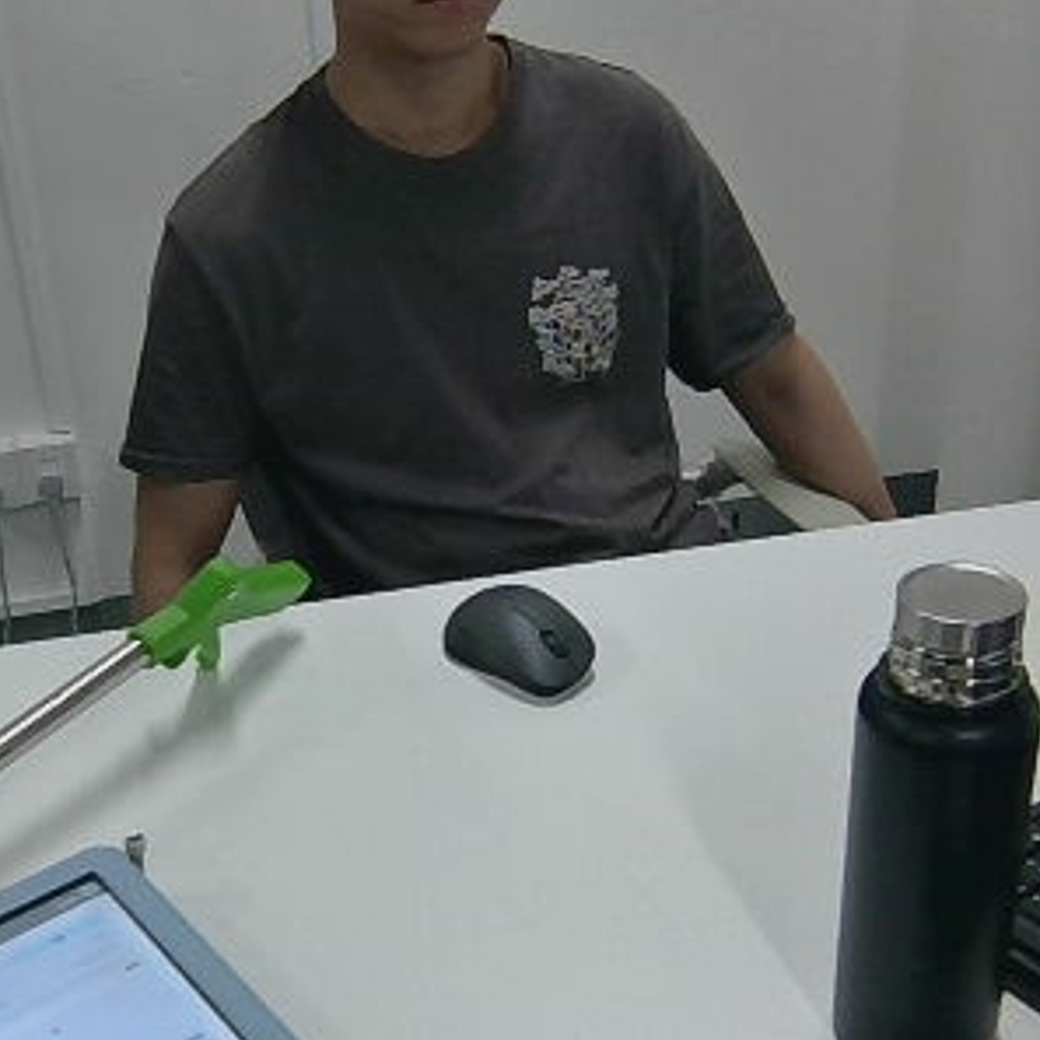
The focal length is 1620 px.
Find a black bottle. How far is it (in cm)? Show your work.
Location: (947, 705)
Opposite edges: (850, 812), (1024, 831)
Size in the image = √((1024 − 850)² + (831 − 812)²) = 175 px
True size ≈ 6.7 cm
Distance from the camera = focal length × true size / size in the image = 1620 × 6.7 / 175 = 62.0 cm
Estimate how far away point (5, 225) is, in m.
2.145
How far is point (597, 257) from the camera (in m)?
1.316
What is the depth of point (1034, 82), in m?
2.005
